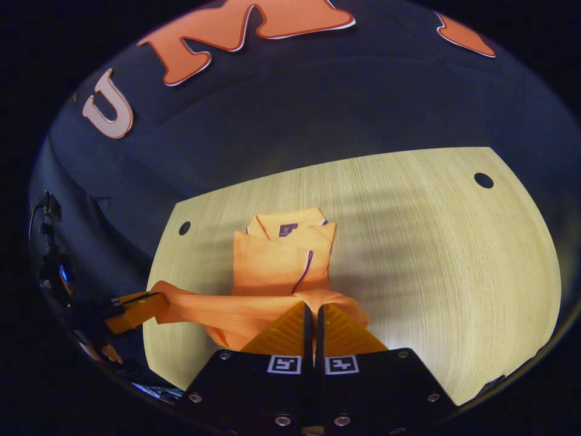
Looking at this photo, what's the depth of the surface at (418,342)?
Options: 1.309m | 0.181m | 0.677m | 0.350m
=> 0.181m
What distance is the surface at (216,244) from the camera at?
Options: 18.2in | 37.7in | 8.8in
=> 18.2in
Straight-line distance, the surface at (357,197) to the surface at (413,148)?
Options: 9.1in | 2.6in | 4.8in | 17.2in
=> 9.1in
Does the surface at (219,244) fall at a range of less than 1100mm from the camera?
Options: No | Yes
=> Yes
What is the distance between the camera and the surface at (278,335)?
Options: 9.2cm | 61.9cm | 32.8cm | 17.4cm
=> 9.2cm
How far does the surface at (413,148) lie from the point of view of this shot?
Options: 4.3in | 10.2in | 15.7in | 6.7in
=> 15.7in
